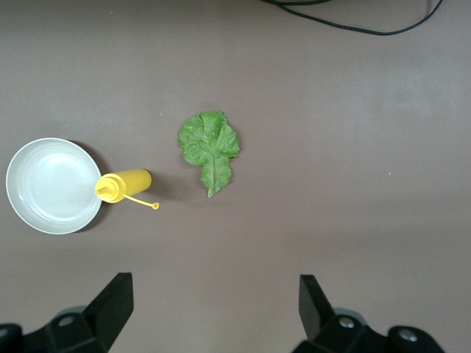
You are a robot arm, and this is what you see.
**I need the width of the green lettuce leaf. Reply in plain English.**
Looks like 106 mm.

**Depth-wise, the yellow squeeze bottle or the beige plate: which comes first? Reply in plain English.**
That's the yellow squeeze bottle.

